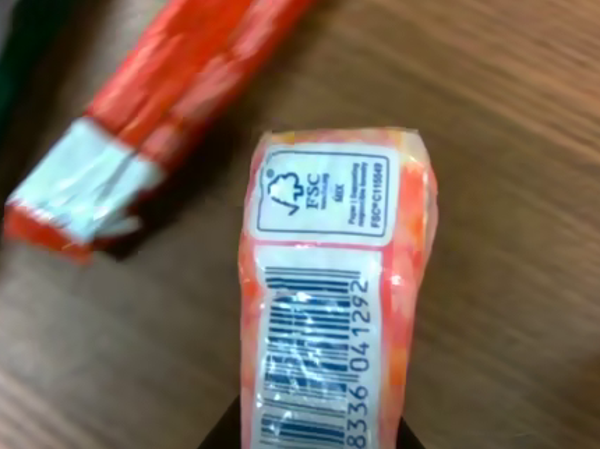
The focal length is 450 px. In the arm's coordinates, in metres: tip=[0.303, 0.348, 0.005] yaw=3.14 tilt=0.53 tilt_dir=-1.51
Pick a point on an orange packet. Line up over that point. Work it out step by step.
Orange packet: at (338, 304)
Going straight down, the gripper lands at: (311, 398)
Gap right in the image ≈ 0.005 m
Gap up in the image ≈ 0.021 m
Image right, in the arm's axes = (cos(yaw), sin(yaw)) = (cos(3.14), sin(3.14)) = (-1.000, 0.002)
Image up, in the arm's axes = (-sin(yaw), cos(yaw)) = (-0.002, -1.000)
Move = gap right · image right + gap up · image up = 0.005 · (-1.000, 0.002) + 0.021 · (-0.002, -1.000) = (-0.005, -0.021) m
Goal = tip + move = (0.303, 0.348) + (-0.005, -0.021) = (0.298, 0.327) m
Distance to move = √((-0.005)² + (-0.021)²) = 0.022 m
Lined up to begin with (within 0.02 m)? 0.022 ≥ 0.02, so no
